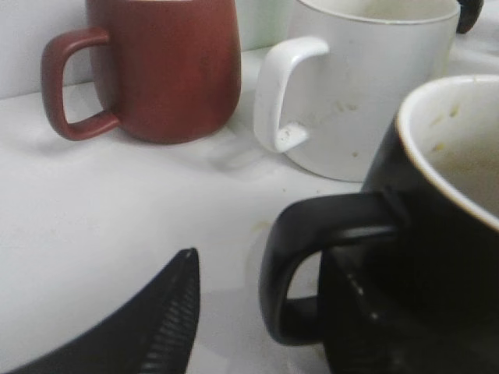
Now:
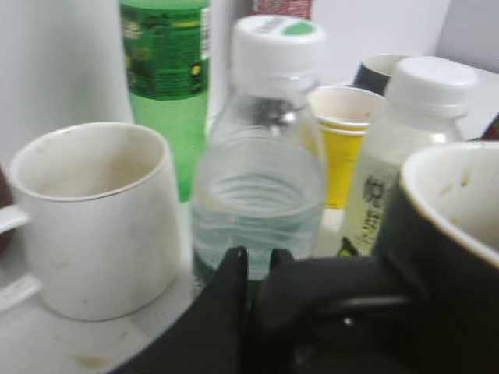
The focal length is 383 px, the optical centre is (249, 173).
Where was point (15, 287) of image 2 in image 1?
[285, 133]
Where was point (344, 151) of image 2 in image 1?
out of view
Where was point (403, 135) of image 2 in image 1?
out of view
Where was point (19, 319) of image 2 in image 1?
[272, 172]
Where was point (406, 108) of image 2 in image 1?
out of view
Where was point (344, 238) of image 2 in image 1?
out of view
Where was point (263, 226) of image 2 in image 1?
out of view
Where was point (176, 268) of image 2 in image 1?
hidden
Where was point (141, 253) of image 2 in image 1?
hidden
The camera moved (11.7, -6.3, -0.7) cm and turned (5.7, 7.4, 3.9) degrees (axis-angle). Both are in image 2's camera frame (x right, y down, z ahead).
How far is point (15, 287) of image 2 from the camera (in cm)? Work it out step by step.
Same point in image 1: (285, 133)
Lens distortion: small
With the camera's turn undone = (285, 133) rotated by (-5.7, -7.4, -3.9) degrees = (234, 171)
Parallax in x = 234 − 15 = 219 px
Pixels from centre = 234 − 249 = -15 px
Depth = (focal length × move right − pixels from centre × move ahead) / parallax = (383 × 11.7 − (-15) × (-0.7)) / 219 = (4481.1 − 10.5) / 219 = 4470.6 / 219 = 20.4 cm
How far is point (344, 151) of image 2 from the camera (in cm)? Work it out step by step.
Same point in image 1: out of view, so can't triangulate
Depth ≈ 28.1 cm
